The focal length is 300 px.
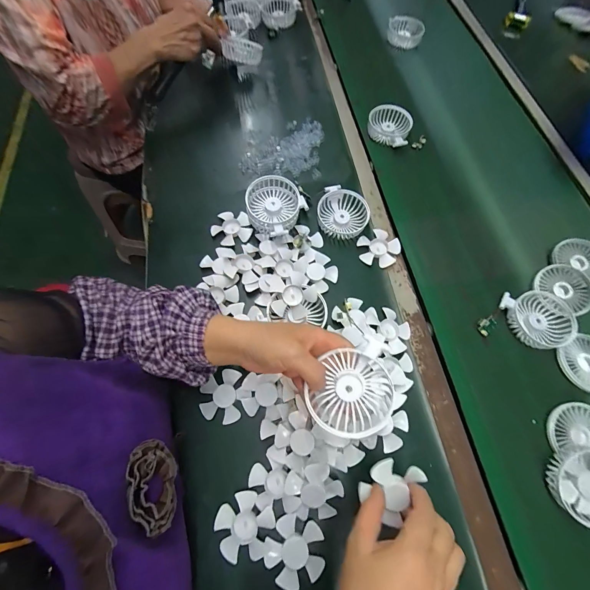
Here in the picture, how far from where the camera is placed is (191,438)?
0.400 m

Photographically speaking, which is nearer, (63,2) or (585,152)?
(63,2)

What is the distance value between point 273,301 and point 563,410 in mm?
441

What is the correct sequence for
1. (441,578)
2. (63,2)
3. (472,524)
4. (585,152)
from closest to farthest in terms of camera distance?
(441,578) < (472,524) < (63,2) < (585,152)

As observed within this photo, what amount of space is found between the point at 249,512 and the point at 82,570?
0.731 ft

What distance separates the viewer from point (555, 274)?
0.513 m

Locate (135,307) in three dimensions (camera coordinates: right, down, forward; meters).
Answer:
(-0.173, 0.013, 0.323)

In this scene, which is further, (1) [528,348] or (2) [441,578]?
(1) [528,348]

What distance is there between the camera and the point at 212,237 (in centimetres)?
52.2

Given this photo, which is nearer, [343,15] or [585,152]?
[585,152]

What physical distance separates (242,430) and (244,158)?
501 mm

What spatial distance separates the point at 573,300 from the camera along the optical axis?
0.500m

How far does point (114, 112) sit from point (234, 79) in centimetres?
28.7

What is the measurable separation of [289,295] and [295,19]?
2.725 ft

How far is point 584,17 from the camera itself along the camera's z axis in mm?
885

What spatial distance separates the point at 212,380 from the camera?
0.422 meters

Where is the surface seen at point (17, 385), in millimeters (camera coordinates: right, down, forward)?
(-176, 57, 190)

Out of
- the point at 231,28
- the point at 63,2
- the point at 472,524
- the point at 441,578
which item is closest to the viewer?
the point at 441,578

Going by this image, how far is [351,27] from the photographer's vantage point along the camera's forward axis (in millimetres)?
820

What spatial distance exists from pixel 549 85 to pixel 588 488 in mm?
1196

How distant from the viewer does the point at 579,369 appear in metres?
0.454

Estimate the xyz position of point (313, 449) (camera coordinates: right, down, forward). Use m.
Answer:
(0.023, 0.194, 0.376)

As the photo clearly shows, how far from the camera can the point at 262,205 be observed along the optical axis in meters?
0.519
